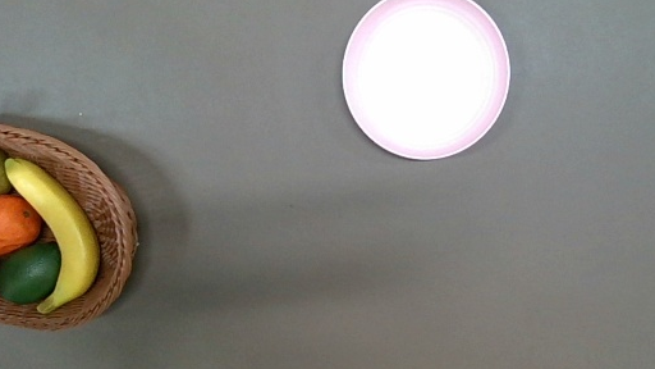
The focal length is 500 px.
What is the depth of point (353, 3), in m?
0.59
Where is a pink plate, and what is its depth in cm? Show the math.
Position in the image: (426, 63)
Opposite edges: (366, 133), (486, 13)
Span in the image = √((486 − 366)² + (133 − 13)²) = 170 px
Real span ≈ 19.6 cm
Depth = focal length × real span ÷ span in the image = 500 × 19.6 ÷ 170 = 57.6 cm
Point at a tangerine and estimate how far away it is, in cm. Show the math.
Position in the image: (12, 219)
Opposite edges: (13, 195), (13, 250)
Span in the image = 250 − 195 = 55 px
Real span ≈ 6.7 cm
Depth = focal length × real span ÷ span in the image = 500 × 6.7 ÷ 55 = 60.9 cm
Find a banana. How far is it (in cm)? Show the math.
Position in the image: (42, 191)
Opposite edges: (43, 169), (73, 299)
Span in the image = √((73 − 43)² + (299 − 169)²) = 133 px
Real span ≈ 16.4 cm
Depth = focal length × real span ÷ span in the image = 500 × 16.4 ÷ 133 = 61.7 cm
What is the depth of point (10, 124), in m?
0.63
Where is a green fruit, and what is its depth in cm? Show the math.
Position in the image: (28, 270)
Opposite edges: (24, 248), (32, 301)
Span in the image = √((32 − 24)² + (301 − 248)²) = 54 px
Real span ≈ 6.6 cm
Depth = focal length × real span ÷ span in the image = 500 × 6.6 ÷ 54 = 61.1 cm
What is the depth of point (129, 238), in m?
0.59
